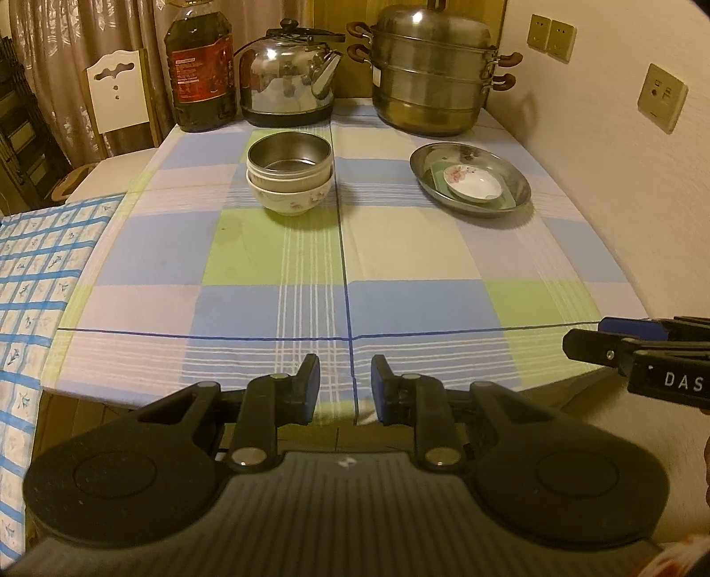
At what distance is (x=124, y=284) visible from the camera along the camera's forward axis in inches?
14.50

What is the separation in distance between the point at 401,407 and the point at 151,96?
5.487ft

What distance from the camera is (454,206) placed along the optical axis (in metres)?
0.466

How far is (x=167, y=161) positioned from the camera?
1.883 ft

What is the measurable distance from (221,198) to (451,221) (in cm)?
35.9

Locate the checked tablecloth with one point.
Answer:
[400, 266]

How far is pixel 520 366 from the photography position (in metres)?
0.315

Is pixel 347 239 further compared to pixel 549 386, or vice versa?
pixel 347 239

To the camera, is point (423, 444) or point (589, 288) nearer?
point (423, 444)

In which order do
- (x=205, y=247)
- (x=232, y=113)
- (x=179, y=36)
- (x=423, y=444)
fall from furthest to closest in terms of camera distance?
(x=232, y=113) > (x=179, y=36) > (x=205, y=247) > (x=423, y=444)

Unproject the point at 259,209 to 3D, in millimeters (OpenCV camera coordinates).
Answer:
(-130, -107, 474)

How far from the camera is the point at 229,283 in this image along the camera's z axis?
381 mm

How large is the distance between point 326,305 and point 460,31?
1.923 feet

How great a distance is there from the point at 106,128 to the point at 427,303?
1726 millimetres

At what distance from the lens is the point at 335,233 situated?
1.466 feet

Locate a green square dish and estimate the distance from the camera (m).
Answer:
(436, 177), 0.540 m

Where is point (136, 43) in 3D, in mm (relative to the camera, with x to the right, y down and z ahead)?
(-1072, -1213, 1090)

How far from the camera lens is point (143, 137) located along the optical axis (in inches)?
59.45

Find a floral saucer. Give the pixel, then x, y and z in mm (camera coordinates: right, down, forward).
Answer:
[474,183], at (220, -170, 527)

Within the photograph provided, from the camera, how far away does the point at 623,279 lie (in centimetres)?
40.2
